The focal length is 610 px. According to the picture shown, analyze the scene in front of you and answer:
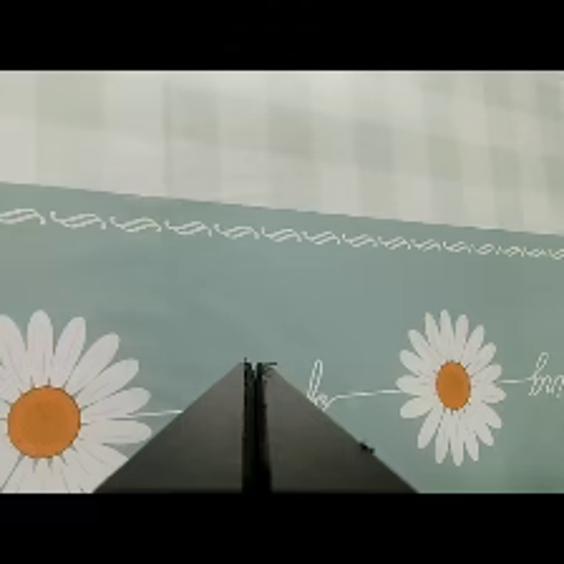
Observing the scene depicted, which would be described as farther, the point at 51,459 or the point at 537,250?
the point at 537,250

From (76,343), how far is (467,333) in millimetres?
318

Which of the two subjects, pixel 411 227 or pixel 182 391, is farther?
pixel 411 227

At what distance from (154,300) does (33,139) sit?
0.380ft

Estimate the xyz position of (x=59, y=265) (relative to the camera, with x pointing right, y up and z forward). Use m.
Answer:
(-0.116, 0.015, 0.343)

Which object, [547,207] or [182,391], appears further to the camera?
[547,207]

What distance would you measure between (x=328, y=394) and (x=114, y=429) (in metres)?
0.153

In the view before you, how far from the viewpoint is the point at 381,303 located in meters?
0.461

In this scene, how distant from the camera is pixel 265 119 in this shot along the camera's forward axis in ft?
1.414

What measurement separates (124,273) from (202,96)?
13.5cm

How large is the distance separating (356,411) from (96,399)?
0.186 meters

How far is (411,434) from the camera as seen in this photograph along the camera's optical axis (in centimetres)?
45.5

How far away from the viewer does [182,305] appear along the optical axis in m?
0.378

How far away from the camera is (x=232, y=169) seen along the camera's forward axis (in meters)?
0.412

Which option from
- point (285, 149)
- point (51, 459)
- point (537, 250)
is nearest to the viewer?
point (51, 459)

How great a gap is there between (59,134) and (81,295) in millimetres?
96

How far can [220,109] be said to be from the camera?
413 mm

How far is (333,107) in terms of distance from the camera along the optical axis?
465mm

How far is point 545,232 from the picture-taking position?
575 mm

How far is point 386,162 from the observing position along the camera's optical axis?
19.10 inches

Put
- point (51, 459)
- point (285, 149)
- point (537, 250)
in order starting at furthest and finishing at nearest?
point (537, 250) → point (285, 149) → point (51, 459)

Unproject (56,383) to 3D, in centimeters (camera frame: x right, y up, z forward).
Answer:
(-11.3, -5.1, 33.2)

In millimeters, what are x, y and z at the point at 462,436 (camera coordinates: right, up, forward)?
(159, -116, 482)
